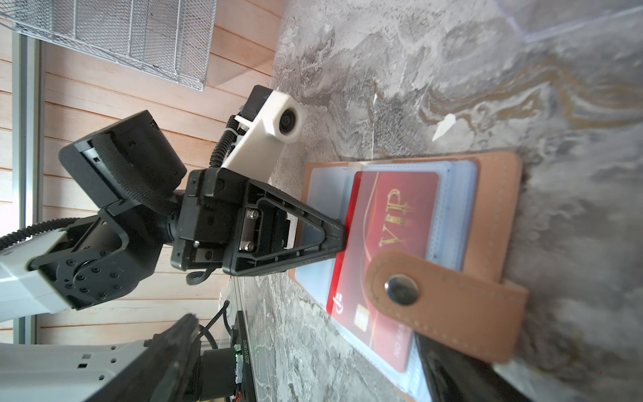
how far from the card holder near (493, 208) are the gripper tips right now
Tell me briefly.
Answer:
0.082 metres in a straight line.
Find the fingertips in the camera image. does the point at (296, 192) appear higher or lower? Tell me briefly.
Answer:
The point at (296, 192) is higher in the camera image.
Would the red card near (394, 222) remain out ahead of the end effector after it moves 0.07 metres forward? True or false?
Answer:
False.
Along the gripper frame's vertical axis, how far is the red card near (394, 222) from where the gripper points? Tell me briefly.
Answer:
Approximately 0.028 metres up.
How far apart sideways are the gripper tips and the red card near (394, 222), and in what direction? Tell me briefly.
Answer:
0.041 metres to the right.
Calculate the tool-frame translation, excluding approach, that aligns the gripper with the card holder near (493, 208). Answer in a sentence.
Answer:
It's 0.065 metres to the right and 0.050 metres up.
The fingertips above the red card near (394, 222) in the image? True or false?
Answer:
False.
